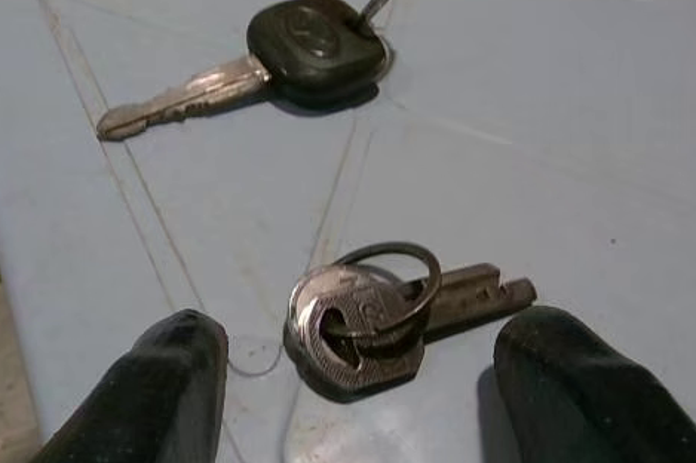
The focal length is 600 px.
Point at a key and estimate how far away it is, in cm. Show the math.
Pixel: (316, 54)
Edges: (97, 135), (373, 32)
Apparent size = √((373 - 97)² + (135 - 32)²) = 295 px
True size ≈ 7.2 cm
Distance from the camera = focal length · true size / apparent size = 600 · 7.2 / 295 = 14.6 cm
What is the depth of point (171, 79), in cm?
15.1
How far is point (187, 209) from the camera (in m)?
0.12
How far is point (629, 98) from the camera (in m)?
0.17
